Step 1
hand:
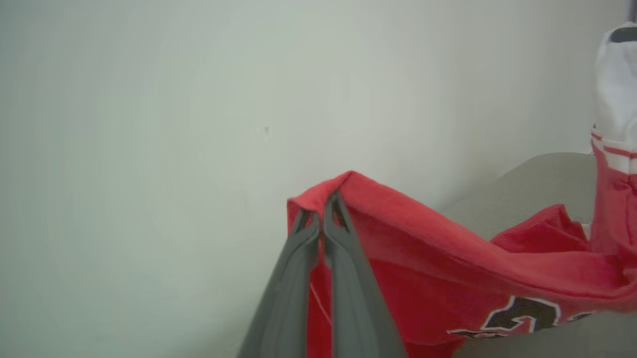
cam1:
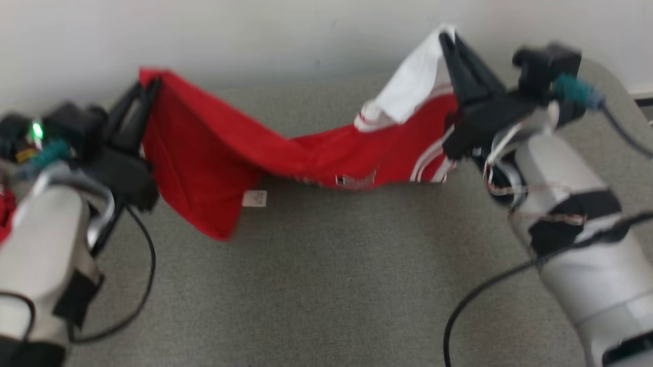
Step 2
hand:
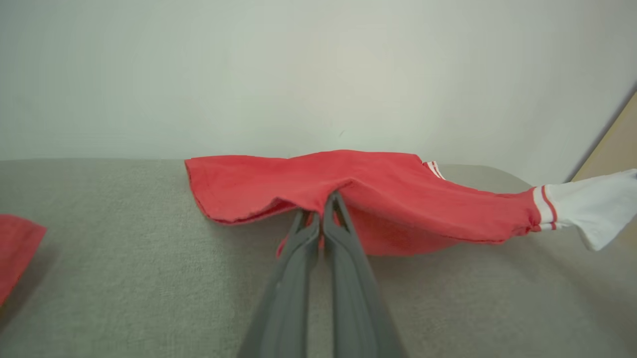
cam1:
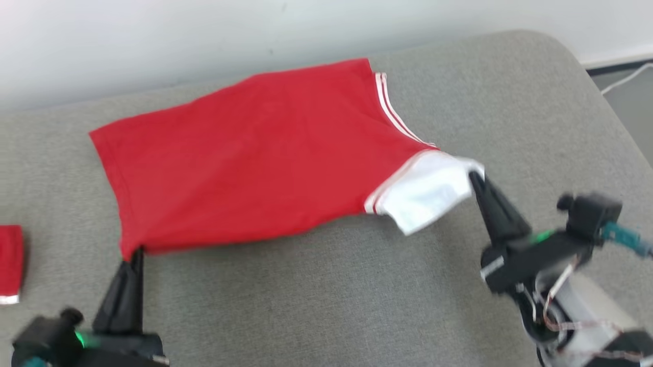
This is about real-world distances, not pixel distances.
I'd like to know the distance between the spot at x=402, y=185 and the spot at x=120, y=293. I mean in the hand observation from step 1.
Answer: They're about 561 millimetres apart.
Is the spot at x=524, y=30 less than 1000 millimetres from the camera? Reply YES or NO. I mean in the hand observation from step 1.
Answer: YES
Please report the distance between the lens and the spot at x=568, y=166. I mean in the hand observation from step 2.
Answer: The depth is 932 millimetres.
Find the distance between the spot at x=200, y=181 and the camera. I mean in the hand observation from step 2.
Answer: Somewhere near 300 millimetres.
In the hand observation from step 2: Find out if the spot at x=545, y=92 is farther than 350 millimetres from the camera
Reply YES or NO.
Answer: YES
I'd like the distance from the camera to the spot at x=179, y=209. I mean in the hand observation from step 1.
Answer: Around 384 millimetres.
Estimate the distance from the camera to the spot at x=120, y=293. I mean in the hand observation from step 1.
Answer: Looks like 376 millimetres.
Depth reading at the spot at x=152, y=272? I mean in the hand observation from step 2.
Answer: The camera is 182 millimetres from the spot at x=152, y=272.
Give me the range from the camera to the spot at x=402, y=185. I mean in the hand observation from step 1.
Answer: About 551 millimetres.
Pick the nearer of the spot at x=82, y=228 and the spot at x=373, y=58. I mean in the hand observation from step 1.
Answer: The spot at x=82, y=228 sits closer.
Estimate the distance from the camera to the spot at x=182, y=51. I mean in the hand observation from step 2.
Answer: The spot at x=182, y=51 sits about 404 millimetres away.
